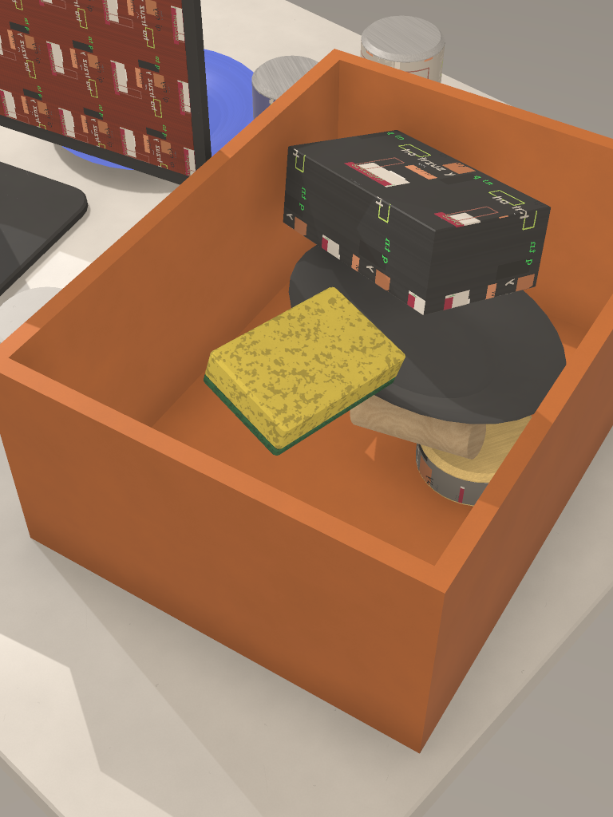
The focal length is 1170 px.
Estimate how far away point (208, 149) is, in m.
0.822
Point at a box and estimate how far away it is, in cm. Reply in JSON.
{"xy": [415, 219], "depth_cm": 75.2}
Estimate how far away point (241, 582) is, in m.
0.675
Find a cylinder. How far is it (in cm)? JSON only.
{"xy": [419, 428], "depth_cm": 78.7}
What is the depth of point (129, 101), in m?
0.819
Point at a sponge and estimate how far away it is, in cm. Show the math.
Location: (302, 369)
Opposite edges: (272, 318), (336, 418)
Size in pixels = sqrt((336 - 272)**2 + (418 - 318)**2) = 119 px
Real size ~ 7.4 cm
Depth = focal length * real size / size in pixels = 1170 * 7.4 / 119 = 72.8 cm
